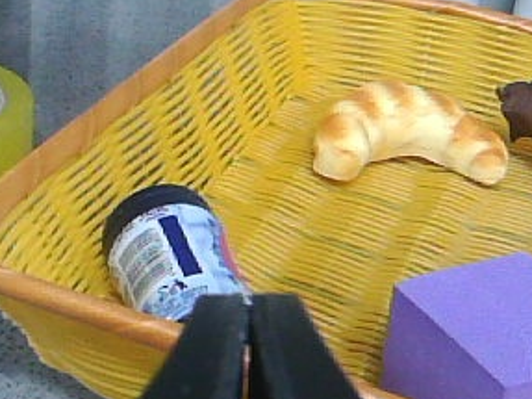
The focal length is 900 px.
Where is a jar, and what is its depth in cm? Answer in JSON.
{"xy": [171, 253], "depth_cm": 30.9}
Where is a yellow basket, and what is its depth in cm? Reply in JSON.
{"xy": [273, 49], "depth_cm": 48.5}
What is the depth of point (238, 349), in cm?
9.6
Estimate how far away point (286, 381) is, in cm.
9.0
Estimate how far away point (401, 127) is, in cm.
44.3
